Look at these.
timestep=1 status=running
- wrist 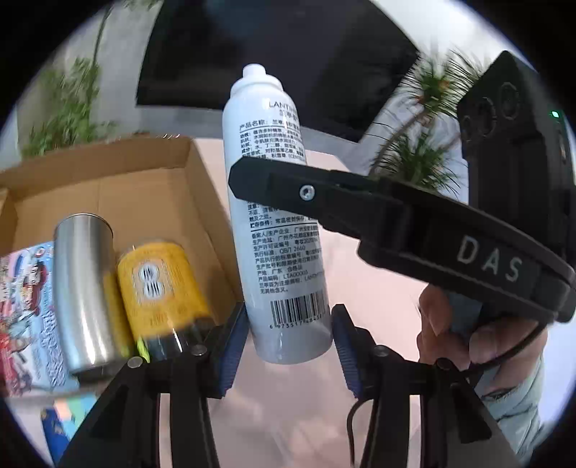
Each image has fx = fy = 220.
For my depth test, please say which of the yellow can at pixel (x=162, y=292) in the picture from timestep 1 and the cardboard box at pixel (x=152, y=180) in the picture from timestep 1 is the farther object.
The cardboard box
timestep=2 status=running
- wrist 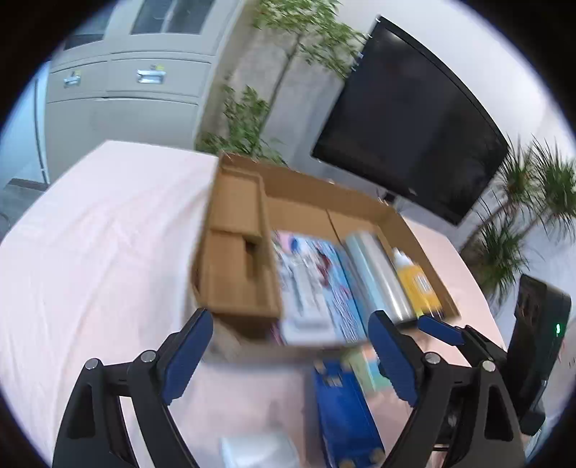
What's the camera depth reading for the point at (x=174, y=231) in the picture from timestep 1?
27 centimetres
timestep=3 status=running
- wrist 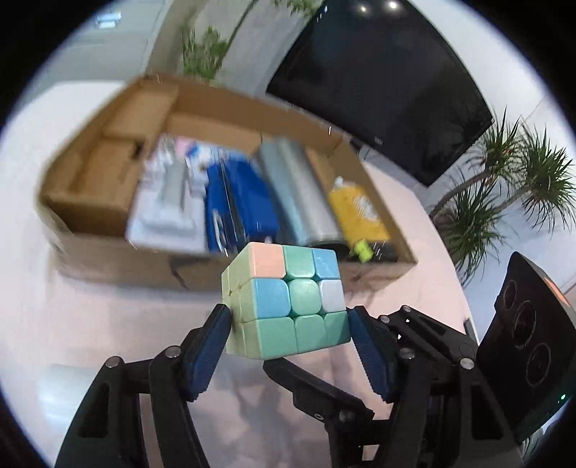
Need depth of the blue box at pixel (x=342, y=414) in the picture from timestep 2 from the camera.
19 centimetres
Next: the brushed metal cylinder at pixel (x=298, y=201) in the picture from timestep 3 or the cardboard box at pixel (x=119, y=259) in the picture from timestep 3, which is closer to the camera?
The cardboard box
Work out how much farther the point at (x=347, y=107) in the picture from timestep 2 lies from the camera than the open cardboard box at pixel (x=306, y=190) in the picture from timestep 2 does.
23 centimetres
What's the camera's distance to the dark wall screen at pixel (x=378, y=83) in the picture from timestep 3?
64 centimetres
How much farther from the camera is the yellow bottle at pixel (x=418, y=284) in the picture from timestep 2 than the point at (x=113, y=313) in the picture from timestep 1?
17 centimetres
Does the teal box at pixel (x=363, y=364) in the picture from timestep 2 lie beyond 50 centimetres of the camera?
No
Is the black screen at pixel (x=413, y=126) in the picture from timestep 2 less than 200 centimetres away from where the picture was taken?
Yes
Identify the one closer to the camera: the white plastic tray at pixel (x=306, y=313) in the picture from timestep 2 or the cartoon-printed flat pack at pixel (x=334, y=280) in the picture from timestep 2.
The white plastic tray
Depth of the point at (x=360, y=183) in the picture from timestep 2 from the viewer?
122 centimetres
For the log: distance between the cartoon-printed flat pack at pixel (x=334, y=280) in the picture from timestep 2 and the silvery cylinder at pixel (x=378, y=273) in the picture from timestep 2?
6 centimetres
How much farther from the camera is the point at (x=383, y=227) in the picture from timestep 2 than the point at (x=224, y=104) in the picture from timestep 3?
21 centimetres
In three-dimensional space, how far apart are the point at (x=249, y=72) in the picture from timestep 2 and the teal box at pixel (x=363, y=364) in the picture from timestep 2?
113 centimetres
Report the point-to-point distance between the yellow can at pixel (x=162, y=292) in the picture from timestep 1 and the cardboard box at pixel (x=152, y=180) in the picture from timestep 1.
25 centimetres
